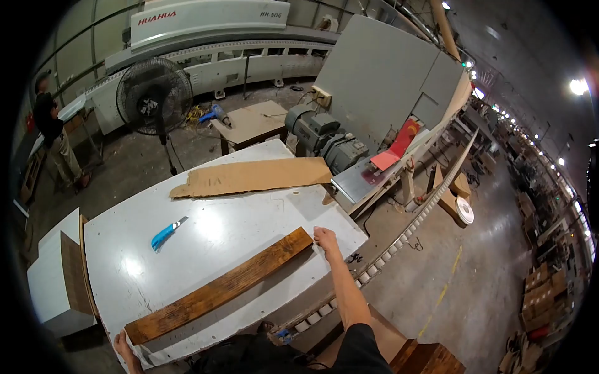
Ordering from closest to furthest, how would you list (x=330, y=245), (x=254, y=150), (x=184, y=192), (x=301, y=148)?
1. (x=330, y=245)
2. (x=184, y=192)
3. (x=254, y=150)
4. (x=301, y=148)

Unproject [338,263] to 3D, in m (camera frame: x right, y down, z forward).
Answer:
(0.109, 0.219, 0.519)

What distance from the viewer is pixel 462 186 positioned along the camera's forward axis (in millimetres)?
2407

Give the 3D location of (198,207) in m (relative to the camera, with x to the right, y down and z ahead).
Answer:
(-0.407, 0.082, 0.707)

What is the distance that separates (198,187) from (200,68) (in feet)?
7.90

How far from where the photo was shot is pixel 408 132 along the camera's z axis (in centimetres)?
85.2

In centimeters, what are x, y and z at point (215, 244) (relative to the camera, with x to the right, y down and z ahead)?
(-30.8, 20.7, 64.5)

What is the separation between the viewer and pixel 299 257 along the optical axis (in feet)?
2.20

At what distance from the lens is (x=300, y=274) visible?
0.64m

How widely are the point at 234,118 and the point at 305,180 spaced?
2.650 feet

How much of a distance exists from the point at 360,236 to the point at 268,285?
1.400ft

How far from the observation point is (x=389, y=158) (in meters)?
0.90

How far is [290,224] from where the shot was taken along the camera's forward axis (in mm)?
751

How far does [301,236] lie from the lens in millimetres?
665

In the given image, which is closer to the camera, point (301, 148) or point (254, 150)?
point (254, 150)

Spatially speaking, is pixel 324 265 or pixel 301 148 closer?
pixel 324 265

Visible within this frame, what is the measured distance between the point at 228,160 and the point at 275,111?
0.86m

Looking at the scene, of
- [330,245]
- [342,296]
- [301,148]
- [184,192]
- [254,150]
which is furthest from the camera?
[301,148]

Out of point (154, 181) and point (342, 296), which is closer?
point (342, 296)

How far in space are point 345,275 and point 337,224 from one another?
33.0cm

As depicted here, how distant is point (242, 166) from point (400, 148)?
2.653ft

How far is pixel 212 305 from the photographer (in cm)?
45.4

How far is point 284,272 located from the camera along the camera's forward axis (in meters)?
0.63
